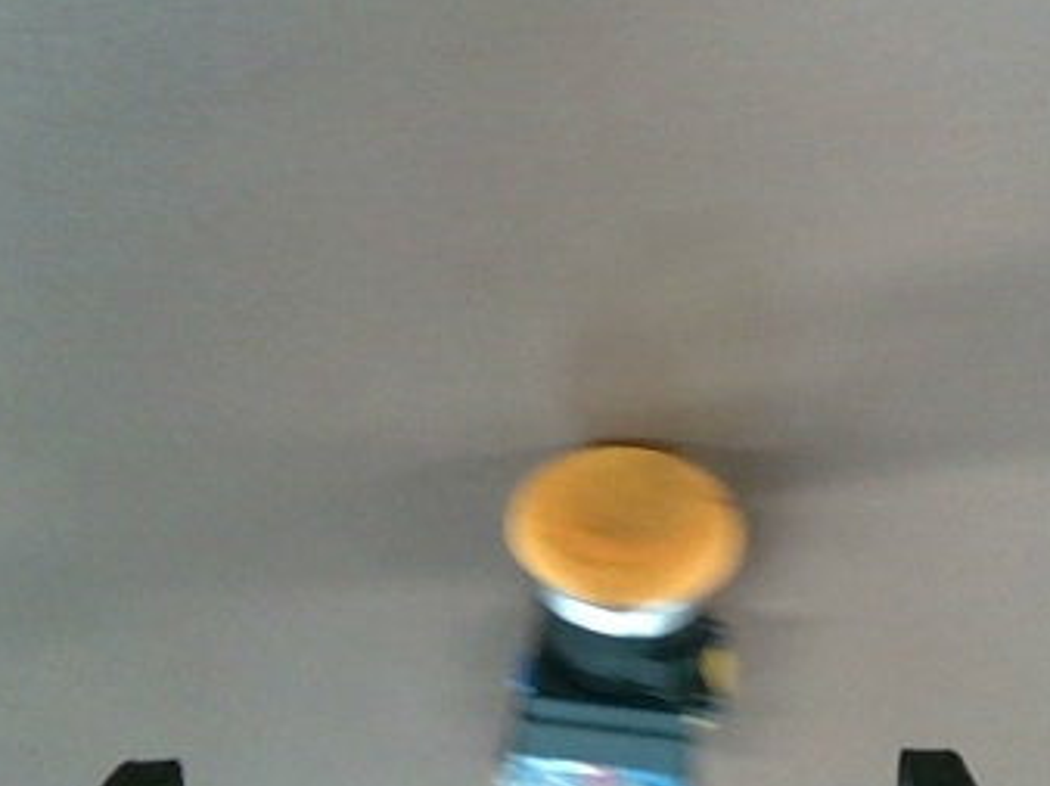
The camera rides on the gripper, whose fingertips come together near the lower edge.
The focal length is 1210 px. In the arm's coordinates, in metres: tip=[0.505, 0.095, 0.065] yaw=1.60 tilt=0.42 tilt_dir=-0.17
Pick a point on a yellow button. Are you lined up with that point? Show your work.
Yellow button: pixel (619, 523)
Spot straight below the gripper: (585, 571)
Offset right in the picture ≈ 0.005 m
Offset up in the picture ≈ 0.004 m
Picture right, in the arm's axes = (cos(yaw), sin(yaw)) = (cos(1.60), sin(1.60)) = (-0.029, 1.000)
Picture up, in the arm's axes = (-sin(yaw), cos(yaw)) = (-1.000, -0.029)
Move = offset right × picture right + offset up × picture up = 0.005 × (-0.029, 1.000) + 0.004 × (-1.000, -0.029) = (-0.004, 0.005) m
New position = tip + move = (0.505, 0.095) + (-0.004, 0.005) = (0.501, 0.100) m
Distance to move = √((-0.004)² + 0.005²) = 0.006 m
Lined up (within 0.02 m)? 0.006 < 0.02, so yes
